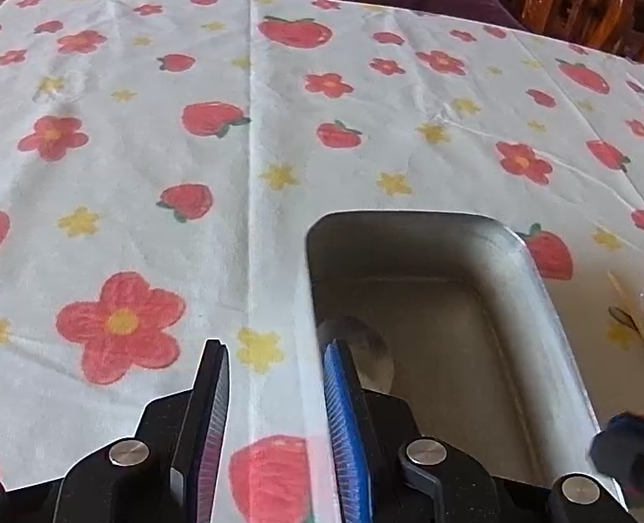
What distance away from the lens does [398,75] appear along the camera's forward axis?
18.66 inches

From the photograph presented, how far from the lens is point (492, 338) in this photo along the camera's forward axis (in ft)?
0.932

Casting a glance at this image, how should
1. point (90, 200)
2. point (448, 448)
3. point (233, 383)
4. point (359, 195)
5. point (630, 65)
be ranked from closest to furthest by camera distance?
point (448, 448) < point (233, 383) < point (90, 200) < point (359, 195) < point (630, 65)

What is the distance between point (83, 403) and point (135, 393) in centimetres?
2.6

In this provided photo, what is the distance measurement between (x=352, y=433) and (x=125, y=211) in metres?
0.261

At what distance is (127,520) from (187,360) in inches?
7.24

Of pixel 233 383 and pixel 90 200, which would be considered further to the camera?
pixel 90 200

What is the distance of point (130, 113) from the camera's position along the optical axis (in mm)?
374

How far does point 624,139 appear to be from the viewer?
483mm

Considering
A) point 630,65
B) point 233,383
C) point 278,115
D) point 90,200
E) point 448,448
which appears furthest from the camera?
point 630,65

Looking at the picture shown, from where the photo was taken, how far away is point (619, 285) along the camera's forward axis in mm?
332

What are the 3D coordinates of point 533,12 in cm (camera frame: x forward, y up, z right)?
(95.6, 53.2, 47.6)

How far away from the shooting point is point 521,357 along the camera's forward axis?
0.261 meters

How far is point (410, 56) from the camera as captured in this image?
511 millimetres

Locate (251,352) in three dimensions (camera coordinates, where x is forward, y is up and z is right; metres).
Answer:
(0.257, -0.047, -0.036)

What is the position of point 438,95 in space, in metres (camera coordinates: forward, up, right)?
(0.463, 0.157, 0.114)

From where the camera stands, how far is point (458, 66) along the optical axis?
51.4 cm

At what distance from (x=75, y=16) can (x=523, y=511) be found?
611 mm

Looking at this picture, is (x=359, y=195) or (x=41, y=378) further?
(x=359, y=195)

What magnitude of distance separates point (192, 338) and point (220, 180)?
12.5 cm

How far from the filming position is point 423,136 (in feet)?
1.347

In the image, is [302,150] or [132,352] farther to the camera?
[302,150]

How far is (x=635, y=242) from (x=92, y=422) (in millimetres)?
409
